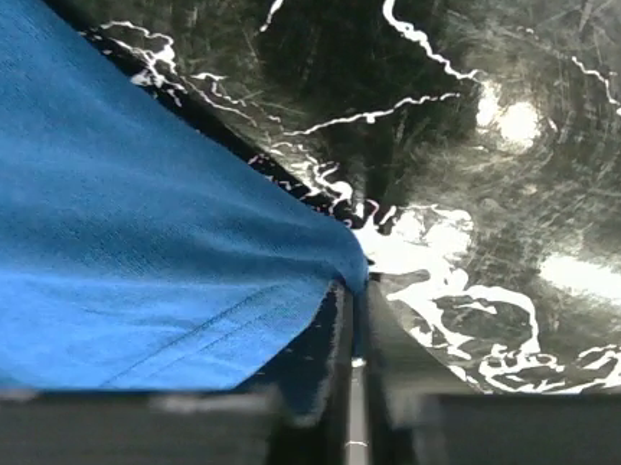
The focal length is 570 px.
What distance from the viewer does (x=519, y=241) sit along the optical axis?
0.135 metres

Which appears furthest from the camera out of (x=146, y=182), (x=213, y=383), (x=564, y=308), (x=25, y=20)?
(x=213, y=383)

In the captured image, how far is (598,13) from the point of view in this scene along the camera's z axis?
9.5 cm

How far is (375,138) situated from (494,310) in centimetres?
6.7

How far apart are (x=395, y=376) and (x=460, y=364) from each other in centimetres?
9.6

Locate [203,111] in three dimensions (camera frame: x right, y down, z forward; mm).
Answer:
(-22, -25, 118)

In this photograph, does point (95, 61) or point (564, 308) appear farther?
point (564, 308)

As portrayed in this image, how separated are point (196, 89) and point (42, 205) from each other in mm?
49

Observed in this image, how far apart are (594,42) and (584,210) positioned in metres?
0.043

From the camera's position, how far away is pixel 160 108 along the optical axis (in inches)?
4.60

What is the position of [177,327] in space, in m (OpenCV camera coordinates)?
(-0.038, 0.027, 0.166)

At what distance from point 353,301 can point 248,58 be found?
6.6 cm

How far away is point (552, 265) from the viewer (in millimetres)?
140

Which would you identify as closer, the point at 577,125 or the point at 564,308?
the point at 577,125

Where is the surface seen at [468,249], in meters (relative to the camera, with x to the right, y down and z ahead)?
(0.040, 0.004, 0.139)

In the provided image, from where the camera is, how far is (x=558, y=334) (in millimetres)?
160

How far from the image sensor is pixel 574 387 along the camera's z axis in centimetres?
17.9

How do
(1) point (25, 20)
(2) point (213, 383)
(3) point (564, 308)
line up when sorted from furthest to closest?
(2) point (213, 383) → (3) point (564, 308) → (1) point (25, 20)

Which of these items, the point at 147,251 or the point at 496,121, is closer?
the point at 496,121

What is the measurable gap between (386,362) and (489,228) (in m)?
0.056

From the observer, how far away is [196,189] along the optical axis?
0.421 ft

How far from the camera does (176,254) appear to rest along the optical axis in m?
0.141

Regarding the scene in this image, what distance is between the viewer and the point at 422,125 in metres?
0.115
